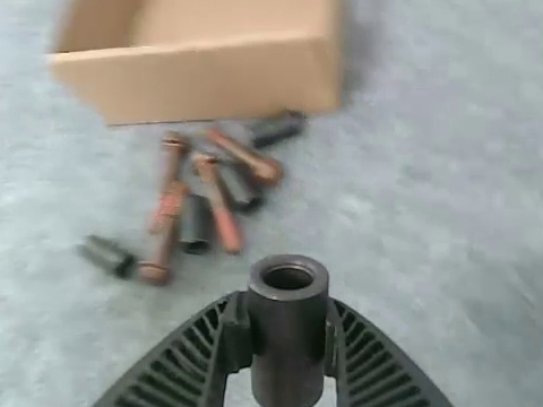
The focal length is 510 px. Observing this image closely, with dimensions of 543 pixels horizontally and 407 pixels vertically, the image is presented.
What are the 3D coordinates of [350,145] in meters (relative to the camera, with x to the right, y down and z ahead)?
(0.052, -0.039, 0.338)

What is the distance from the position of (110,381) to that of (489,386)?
208 millimetres

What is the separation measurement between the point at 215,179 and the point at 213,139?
3.6 cm

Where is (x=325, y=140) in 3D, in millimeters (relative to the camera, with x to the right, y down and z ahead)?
(36, -43, 346)

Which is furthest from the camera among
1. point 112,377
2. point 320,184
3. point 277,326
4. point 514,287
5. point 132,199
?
point 132,199

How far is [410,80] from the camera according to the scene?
0.352 m

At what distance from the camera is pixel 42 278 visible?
13.76 inches

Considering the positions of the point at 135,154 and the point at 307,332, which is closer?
the point at 307,332

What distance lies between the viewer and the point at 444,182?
0.305 m

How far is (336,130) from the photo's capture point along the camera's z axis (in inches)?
13.68

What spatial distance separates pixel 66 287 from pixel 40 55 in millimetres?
240

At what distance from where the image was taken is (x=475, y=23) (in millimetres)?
363

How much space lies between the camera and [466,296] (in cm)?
26.7

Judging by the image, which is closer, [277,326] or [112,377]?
[277,326]

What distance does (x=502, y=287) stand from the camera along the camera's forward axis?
26.4 centimetres

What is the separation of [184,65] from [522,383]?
0.267 meters

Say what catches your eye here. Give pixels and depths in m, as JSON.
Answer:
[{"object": "sleeve", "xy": [287, 340], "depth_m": 0.121}]

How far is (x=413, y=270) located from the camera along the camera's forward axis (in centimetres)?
28.2
